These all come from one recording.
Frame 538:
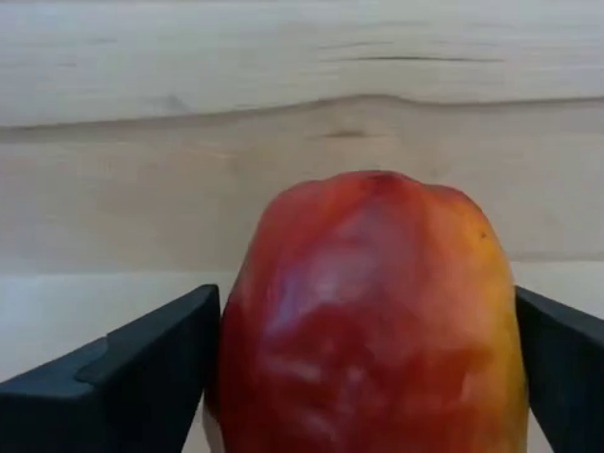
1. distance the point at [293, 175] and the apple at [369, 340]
~0.075 m
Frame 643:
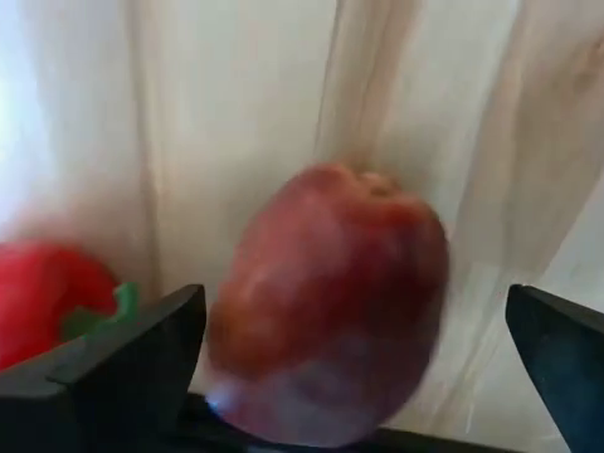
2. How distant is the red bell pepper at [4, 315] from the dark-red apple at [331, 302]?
Straight line: 0.107 m.
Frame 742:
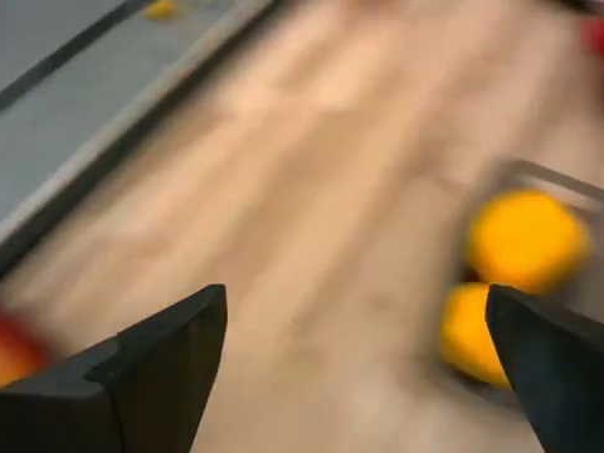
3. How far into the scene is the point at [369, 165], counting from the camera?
0.420 m from the camera.
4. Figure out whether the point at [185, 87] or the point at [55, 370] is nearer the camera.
The point at [55, 370] is closer.
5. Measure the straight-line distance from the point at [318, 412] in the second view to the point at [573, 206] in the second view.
Around 0.103 m.
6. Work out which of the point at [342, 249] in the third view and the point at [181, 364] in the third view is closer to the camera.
the point at [181, 364] in the third view
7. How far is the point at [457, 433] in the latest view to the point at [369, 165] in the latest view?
0.258 m
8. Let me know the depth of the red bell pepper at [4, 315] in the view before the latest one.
Depth: 0.132 m.
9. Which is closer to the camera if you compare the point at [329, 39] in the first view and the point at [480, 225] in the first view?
The point at [480, 225] in the first view.
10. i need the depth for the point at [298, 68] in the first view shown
That's 0.135 m.
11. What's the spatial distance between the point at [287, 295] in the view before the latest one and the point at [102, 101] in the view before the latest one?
Roughly 0.087 m.
